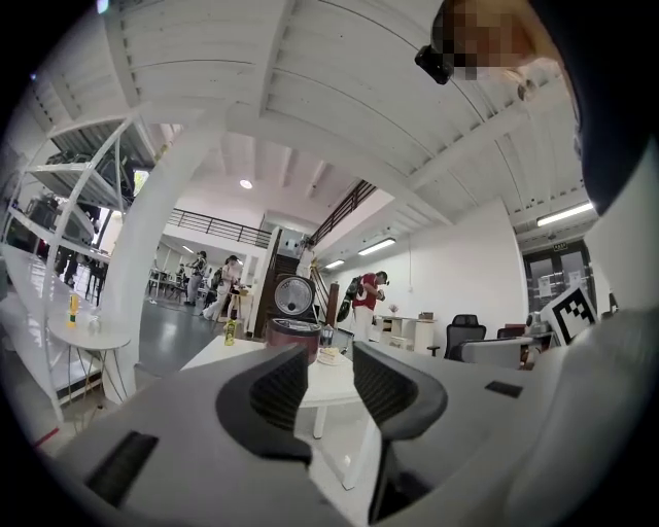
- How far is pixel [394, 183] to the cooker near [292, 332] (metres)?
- Estimated: 2.01 m.
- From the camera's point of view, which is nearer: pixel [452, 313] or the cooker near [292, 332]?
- the cooker near [292, 332]
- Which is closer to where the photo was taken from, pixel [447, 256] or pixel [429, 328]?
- pixel [429, 328]
